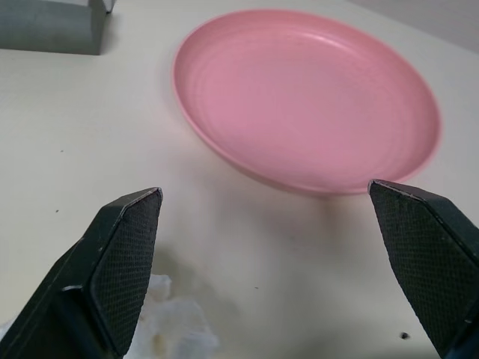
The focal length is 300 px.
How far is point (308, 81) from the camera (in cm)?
25.1
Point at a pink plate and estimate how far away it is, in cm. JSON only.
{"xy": [307, 98], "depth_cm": 23.7}
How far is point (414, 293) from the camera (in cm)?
7.8
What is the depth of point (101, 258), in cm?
6.2
